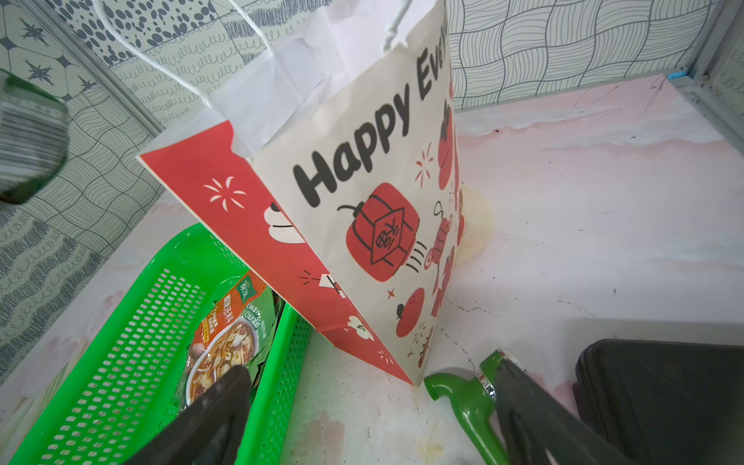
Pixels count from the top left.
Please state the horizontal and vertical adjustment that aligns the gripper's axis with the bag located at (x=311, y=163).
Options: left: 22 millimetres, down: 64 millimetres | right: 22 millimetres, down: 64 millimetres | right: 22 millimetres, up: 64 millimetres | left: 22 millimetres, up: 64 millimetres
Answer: left: 22 millimetres, up: 64 millimetres
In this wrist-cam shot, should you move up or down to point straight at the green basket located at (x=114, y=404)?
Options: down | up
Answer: down
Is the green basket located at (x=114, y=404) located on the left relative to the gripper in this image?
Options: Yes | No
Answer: Yes
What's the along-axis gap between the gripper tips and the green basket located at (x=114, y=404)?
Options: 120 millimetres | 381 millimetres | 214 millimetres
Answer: 120 millimetres
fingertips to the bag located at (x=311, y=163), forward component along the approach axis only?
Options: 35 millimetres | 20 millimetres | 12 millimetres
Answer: 35 millimetres
